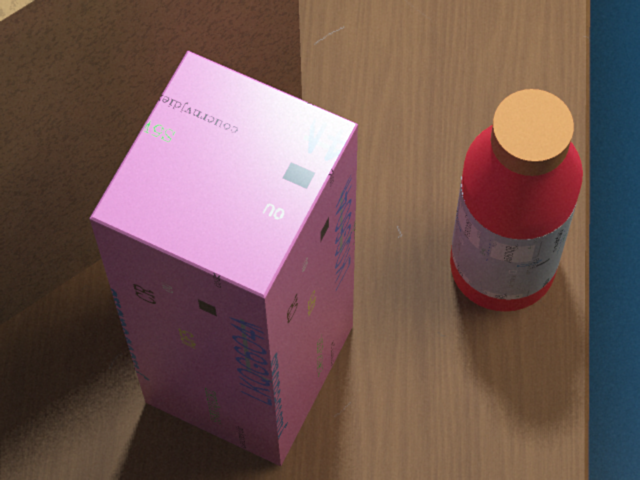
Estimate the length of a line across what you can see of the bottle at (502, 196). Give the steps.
Actual span ~ 4.6 cm
Endpoints: (460, 186), (573, 214)
Apparent span = sqrt((573 - 460)**2 + (214 - 186)**2) = 116 px
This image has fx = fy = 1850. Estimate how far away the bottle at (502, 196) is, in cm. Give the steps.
Depth = focal length * actual span / apparent span = 1850 * 4.6 / 116 = 73.4 cm
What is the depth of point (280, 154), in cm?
62.1
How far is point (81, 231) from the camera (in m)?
0.784
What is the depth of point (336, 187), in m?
0.637
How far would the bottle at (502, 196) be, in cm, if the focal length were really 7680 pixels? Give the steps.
Depth = focal length * actual span / apparent span = 7680 * 4.6 / 116 = 304.6 cm
